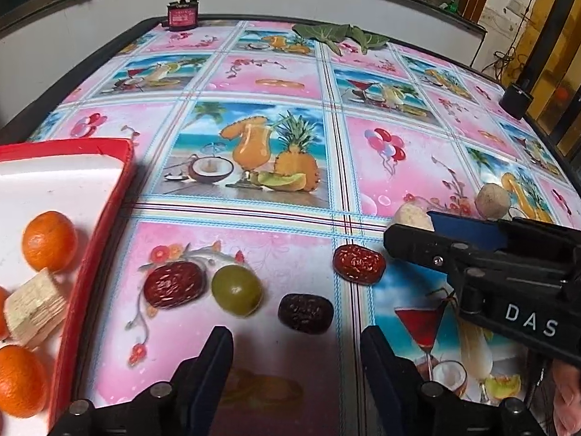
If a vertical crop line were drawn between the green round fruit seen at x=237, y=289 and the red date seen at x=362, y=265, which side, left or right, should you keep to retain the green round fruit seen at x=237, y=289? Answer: left
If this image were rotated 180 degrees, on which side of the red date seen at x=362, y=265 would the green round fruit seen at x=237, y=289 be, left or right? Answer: right
